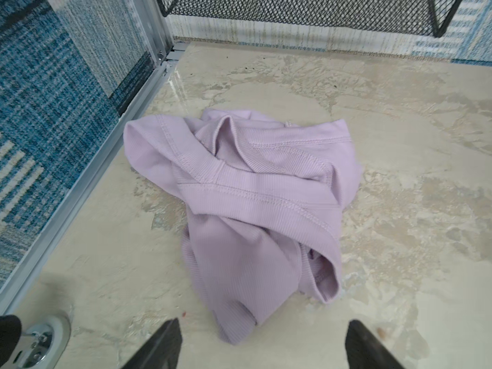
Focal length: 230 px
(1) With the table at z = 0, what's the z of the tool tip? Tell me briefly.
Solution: To bring its tips level with the table, the hand must descend 107 millimeters.
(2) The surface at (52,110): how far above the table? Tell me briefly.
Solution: Measured up from the table, the surface at (52,110) is at 32 millimeters.
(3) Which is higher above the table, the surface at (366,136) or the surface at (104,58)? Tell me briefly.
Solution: The one that's higher is the surface at (104,58).
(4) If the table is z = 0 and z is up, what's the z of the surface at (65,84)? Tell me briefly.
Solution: Relative to the table, the height of the surface at (65,84) is 41 millimeters.
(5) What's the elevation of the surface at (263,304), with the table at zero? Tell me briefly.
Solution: Relative to the table, the height of the surface at (263,304) is 32 millimeters.
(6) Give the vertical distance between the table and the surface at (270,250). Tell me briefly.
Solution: Measured up from the table, the surface at (270,250) is at 45 millimeters.
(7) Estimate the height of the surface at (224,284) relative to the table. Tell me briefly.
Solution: The surface at (224,284) is 32 millimeters above the table.
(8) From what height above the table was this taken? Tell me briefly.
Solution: The camera is 214 millimeters above the table.
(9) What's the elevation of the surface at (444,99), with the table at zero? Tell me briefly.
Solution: Relative to the table, the height of the surface at (444,99) is 0 millimeters.
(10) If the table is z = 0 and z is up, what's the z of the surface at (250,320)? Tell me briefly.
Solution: Relative to the table, the height of the surface at (250,320) is 24 millimeters.
